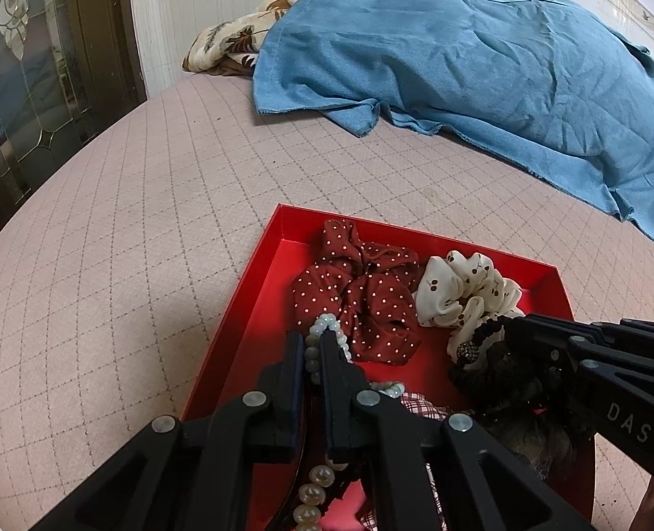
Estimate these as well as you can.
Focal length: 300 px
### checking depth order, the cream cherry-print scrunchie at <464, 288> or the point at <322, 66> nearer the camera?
Should be the cream cherry-print scrunchie at <464, 288>.

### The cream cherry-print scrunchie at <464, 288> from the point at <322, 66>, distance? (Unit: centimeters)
Around 39.6 cm.

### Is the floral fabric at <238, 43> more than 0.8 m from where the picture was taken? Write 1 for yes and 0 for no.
0

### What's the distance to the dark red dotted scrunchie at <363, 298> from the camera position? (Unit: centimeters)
That's 17.3 cm.

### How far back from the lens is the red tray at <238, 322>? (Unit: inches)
6.3 in or so.

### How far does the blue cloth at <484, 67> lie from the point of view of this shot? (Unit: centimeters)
Close to 32.9 cm.

